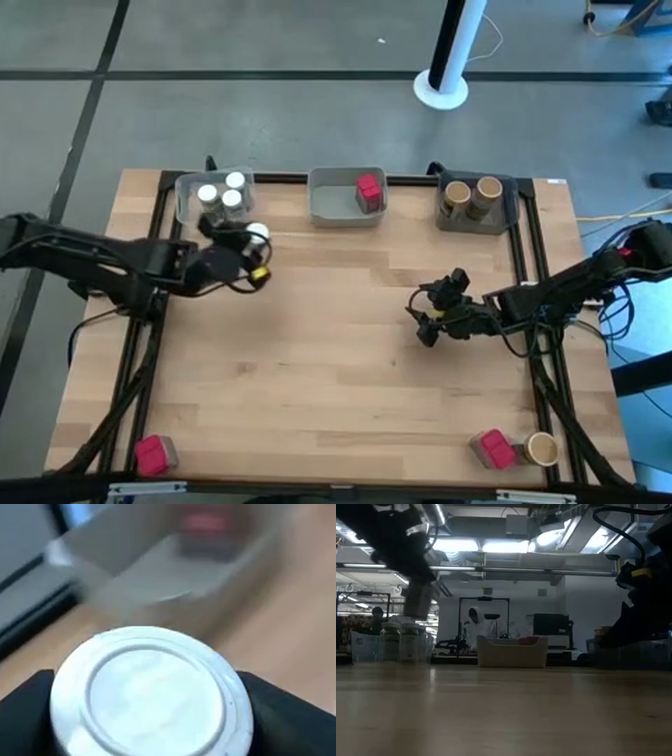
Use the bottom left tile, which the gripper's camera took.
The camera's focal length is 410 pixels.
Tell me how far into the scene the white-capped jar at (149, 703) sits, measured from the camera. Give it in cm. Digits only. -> 8.8
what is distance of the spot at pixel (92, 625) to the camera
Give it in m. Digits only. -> 0.394
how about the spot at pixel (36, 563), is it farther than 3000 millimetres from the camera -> no
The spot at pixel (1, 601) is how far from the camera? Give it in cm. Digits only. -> 168.8
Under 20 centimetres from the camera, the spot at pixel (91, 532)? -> no
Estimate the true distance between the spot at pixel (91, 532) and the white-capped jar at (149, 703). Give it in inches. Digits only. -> 12.6
